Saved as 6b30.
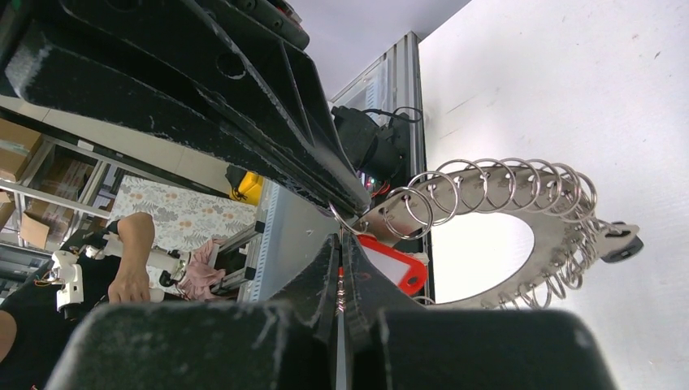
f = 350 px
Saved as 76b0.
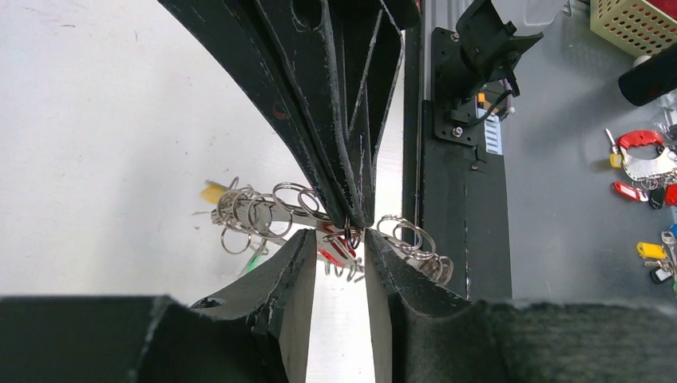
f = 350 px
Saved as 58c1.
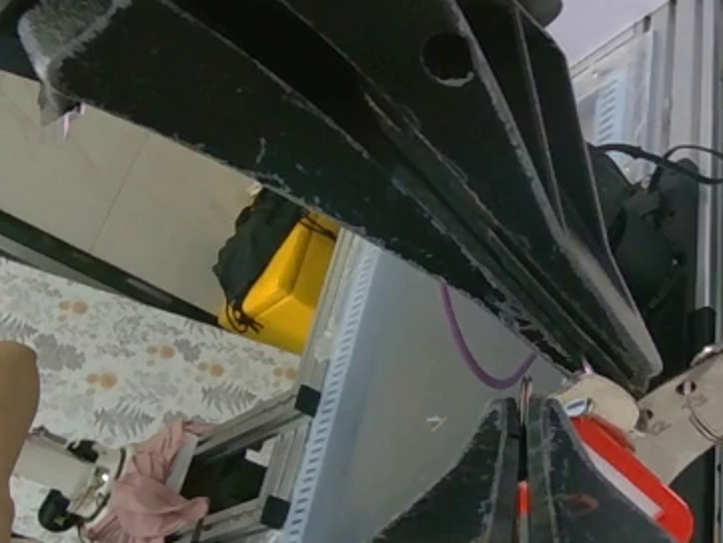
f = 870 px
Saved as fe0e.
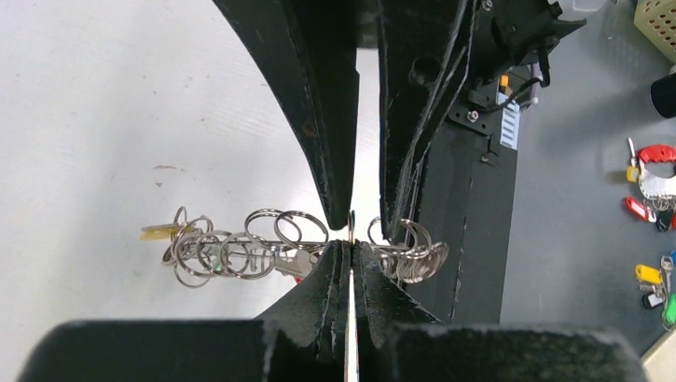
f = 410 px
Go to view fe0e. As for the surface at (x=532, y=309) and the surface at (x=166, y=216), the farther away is the surface at (x=532, y=309).
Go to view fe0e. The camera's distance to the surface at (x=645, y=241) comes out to 58 centimetres.
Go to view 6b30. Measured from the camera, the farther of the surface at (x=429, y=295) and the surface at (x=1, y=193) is the surface at (x=1, y=193).
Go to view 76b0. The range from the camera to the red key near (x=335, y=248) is 16 centimetres.
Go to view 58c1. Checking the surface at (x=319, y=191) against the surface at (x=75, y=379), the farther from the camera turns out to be the surface at (x=75, y=379).
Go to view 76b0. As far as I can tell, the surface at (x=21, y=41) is 37 centimetres from the camera.
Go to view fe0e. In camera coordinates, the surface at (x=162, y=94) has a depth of 38 centimetres.
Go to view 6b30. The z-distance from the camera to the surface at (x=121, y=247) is 97 centimetres.
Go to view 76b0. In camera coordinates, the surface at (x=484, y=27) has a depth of 39 centimetres.
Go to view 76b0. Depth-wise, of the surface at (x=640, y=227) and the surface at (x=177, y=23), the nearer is the surface at (x=177, y=23).
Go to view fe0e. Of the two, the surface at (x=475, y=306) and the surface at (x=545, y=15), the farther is the surface at (x=475, y=306).
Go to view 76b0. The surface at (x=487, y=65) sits 42 centimetres from the camera.
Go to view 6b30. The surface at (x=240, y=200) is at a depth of 264 centimetres.
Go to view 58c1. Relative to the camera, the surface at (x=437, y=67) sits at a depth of 14 centimetres.
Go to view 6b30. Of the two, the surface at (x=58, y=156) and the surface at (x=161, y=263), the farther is the surface at (x=58, y=156).
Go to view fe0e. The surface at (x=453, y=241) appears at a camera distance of 46 centimetres.
